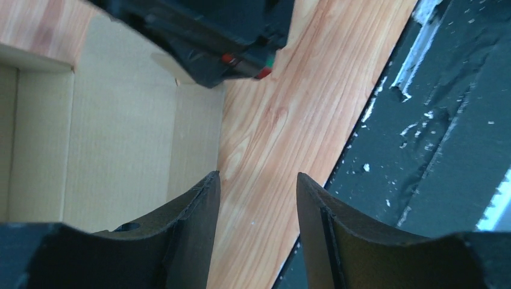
How far to the side of the end effector does the box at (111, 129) lie?
left: 124 millimeters
if the hand moves 29 millimeters straight ahead, does it still fall short of the box
Reply YES or NO.
YES
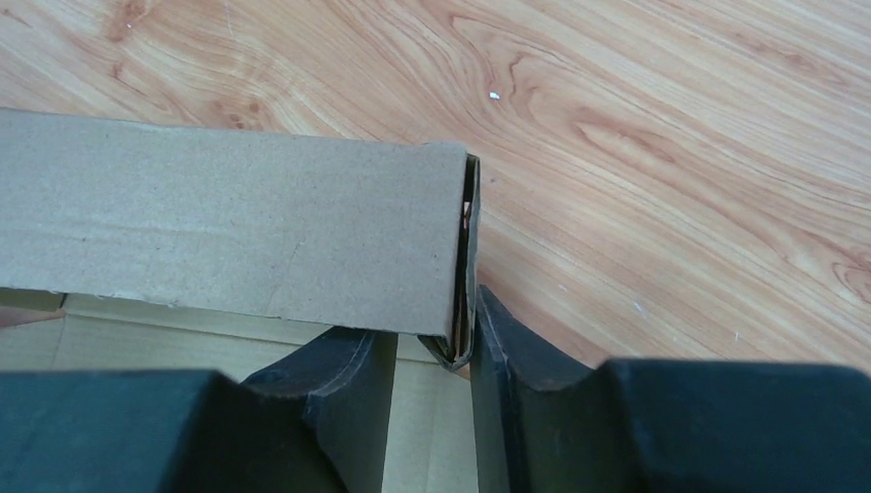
How far to the side of the end effector does the paper box at (249, 223) lie?
left: 35 millimeters
